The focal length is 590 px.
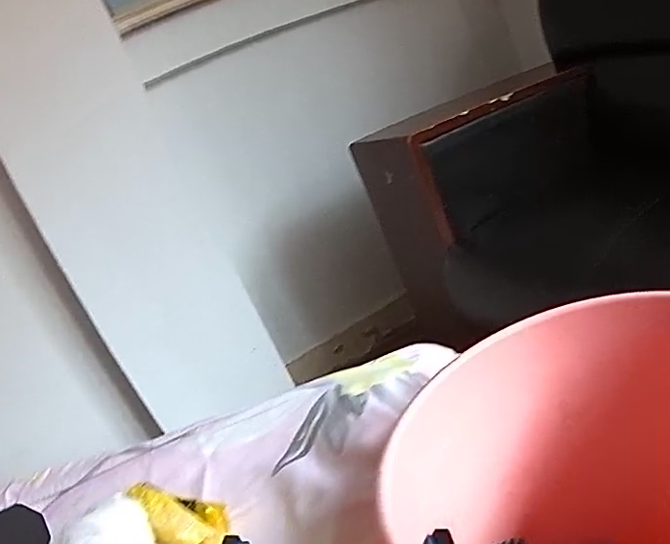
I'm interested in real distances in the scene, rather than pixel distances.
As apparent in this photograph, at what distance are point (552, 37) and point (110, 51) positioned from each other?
2.846 ft

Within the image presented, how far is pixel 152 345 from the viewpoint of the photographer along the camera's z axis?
1.043 metres

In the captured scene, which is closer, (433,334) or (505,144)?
(505,144)

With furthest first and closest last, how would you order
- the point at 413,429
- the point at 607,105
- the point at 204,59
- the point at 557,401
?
the point at 204,59, the point at 607,105, the point at 557,401, the point at 413,429

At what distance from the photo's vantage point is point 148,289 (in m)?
1.028

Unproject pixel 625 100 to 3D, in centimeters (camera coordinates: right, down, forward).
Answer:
(53.2, -34.6, 98.5)

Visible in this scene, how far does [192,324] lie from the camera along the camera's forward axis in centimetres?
107.4

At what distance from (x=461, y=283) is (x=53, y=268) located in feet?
2.446

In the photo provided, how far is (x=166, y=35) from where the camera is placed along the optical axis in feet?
3.811

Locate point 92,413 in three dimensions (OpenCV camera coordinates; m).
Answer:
(-0.496, 0.271, 1.110)

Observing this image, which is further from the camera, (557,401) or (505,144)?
(505,144)

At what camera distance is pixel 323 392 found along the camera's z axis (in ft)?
1.238

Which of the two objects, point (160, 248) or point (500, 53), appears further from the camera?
point (500, 53)

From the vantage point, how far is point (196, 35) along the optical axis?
1.192 metres

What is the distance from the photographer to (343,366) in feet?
4.725

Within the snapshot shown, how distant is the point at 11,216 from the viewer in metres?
0.998

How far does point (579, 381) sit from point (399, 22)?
1319mm

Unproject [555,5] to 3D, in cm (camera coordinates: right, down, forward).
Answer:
(45.3, -58.8, 110.7)

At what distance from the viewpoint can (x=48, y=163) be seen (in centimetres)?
92.0

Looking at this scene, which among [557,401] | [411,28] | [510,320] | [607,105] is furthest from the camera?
[411,28]

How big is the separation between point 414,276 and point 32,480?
758 mm

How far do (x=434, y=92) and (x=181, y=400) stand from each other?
998mm

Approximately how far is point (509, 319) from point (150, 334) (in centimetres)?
62.8
